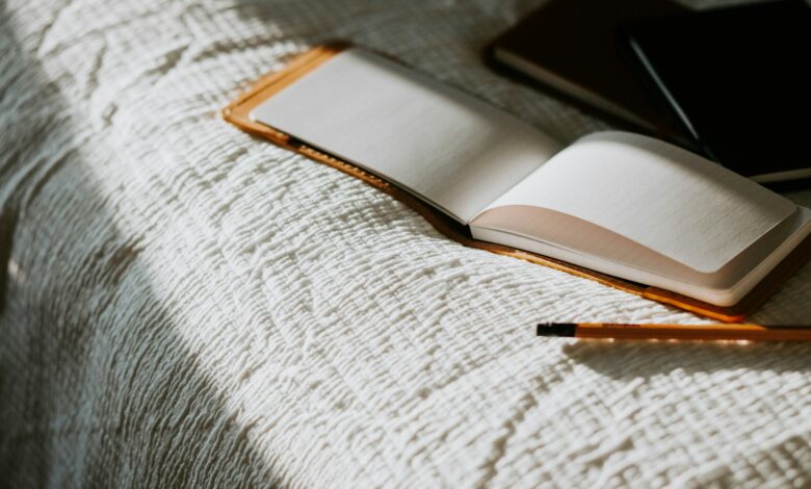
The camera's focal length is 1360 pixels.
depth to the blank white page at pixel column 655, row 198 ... 656 millimeters.
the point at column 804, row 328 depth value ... 609 millimeters.
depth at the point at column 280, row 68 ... 795 millimeters.
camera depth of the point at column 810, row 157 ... 702 millimeters.
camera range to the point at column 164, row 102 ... 758 millimeters.
